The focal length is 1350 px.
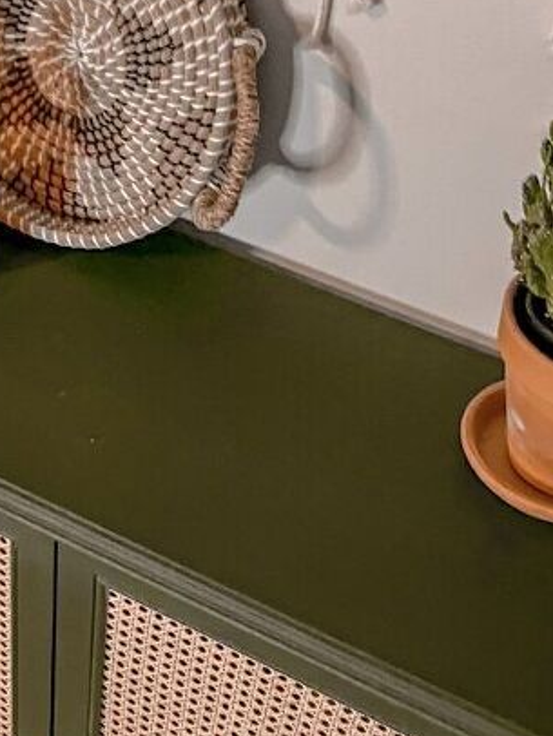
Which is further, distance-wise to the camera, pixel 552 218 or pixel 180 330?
pixel 180 330

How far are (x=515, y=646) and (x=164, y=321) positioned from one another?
45 cm

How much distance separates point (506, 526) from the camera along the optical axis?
1.08 metres

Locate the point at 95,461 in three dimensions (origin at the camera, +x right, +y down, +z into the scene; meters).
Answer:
(-0.15, 0.08, 1.09)

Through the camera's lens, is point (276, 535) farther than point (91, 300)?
No

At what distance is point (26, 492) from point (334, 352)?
327 mm

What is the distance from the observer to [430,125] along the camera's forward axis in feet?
3.88

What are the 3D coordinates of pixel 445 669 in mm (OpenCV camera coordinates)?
(121, 216, 960)

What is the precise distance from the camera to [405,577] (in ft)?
3.35

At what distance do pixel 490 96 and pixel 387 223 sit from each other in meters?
0.16

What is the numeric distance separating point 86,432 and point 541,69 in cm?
47

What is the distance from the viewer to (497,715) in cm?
94

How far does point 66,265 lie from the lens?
1277 mm

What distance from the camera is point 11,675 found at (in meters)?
1.19

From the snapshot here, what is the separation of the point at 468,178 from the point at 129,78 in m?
0.31

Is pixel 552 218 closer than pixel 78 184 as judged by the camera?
Yes

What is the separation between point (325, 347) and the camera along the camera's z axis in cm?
124

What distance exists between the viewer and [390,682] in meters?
0.96

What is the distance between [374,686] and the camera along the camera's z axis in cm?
97

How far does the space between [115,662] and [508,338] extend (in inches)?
16.5

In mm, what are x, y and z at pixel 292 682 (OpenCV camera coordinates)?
(13, 243, 1034)
